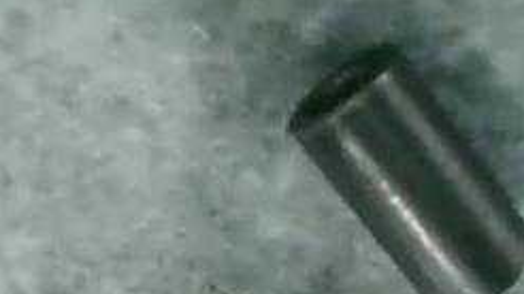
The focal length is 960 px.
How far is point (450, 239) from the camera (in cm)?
13.5
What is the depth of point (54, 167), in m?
0.14
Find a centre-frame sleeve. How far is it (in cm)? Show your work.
Position in the image: (414, 182)
Edges: (335, 78), (502, 290)
Span in pixels = √((502 - 335)² + (290 - 78)²) = 270 px
Physical span ≈ 3.9 cm
Distance from the camera = focal length · physical span / span in pixels = 960 · 3.9 / 270 = 13.9 cm
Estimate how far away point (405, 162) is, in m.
0.13
